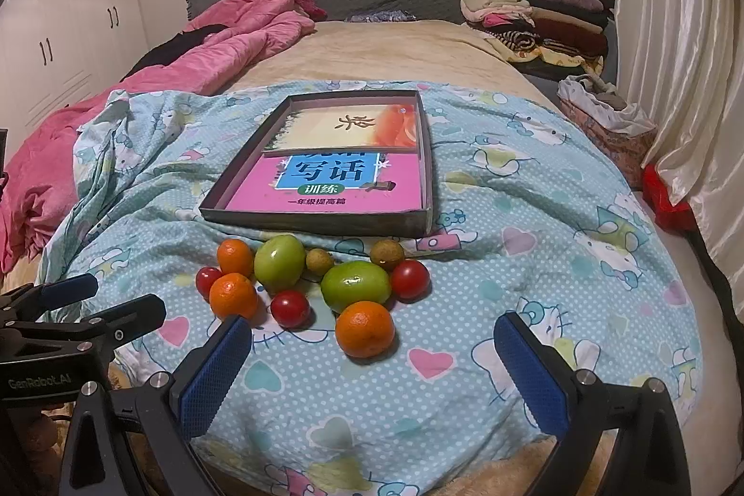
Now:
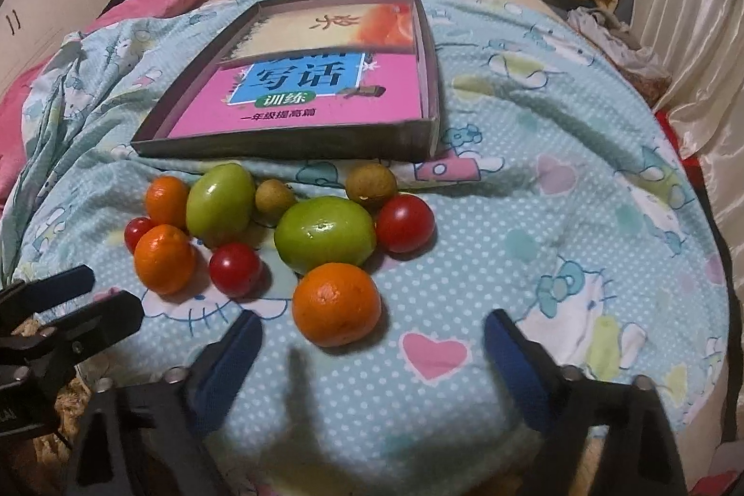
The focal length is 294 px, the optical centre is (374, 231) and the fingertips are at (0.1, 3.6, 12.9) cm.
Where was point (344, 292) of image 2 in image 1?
[372, 316]
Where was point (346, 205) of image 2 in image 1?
[370, 266]
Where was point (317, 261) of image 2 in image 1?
[352, 301]
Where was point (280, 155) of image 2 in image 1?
[322, 232]
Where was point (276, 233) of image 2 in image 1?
[322, 285]
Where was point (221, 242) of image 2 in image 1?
[279, 289]
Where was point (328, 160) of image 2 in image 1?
[357, 237]
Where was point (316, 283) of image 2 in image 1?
[353, 312]
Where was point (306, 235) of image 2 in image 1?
[345, 284]
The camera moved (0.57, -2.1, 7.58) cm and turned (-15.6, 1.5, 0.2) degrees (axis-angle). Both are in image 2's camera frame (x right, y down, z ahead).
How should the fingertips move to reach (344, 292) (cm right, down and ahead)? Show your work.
Match in image 1: (372, 316)
Lens distortion: small
With the camera's turn undone = (372, 316) rotated by (15.6, -1.5, -0.2) degrees = (365, 234)
Shift in y = 234 - 292 = -58 px
Pixels from centre = 234 - 231 = 3 px
Depth = (focal length * move down - pixels from centre * move ahead) / shift = (294 * (-2.1) - 3 * 7.58) / (-58) = (-617.4 - 22.74) / (-58) = -640.14 / (-58) = 11.0 cm
Right of the camera = (x - centre x) * depth / focal length = (344 - 374) * 11.0 / 294 = -1.1 cm
Down from the camera = (y - centre y) * depth / focal length = (292 - 231) * 11.0 / 294 = 2.3 cm
Offset = (right, down, depth) - fingertips = (-1.1, 2.3, 11.0) - (0.1, 3.6, 12.9) = (-1.2, -1.3, -1.9) cm
Is that point where the fingertips would close? maybe
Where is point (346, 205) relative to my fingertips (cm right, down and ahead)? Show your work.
Match in image 1: (370, 266)
Lens distortion: small
With the camera's turn undone = (370, 266) rotated by (15.6, -1.5, -0.2) degrees = (362, 185)
Shift in y = 185 - 205 = -20 px
Pixels from centre = 185 - 231 = -46 px
Depth = (focal length * move down - pixels from centre * move ahead) / shift = (294 * (-2.1) - (-46) * 7.58) / (-20) = (-617.4 - (-348.68)) / (-20) = -268.72 / (-20) = 13.4 cm
Right of the camera = (x - centre x) * depth / focal length = (346 - 374) * 13.4 / 294 = -1.3 cm
Down from the camera = (y - centre y) * depth / focal length = (205 - 231) * 13.4 / 294 = -1.2 cm
Offset = (right, down, depth) - fingertips = (-1.3, -1.2, 13.4) - (0.1, 3.6, 12.9) = (-1.4, -4.8, 0.5) cm
Is that point where the fingertips would close? no
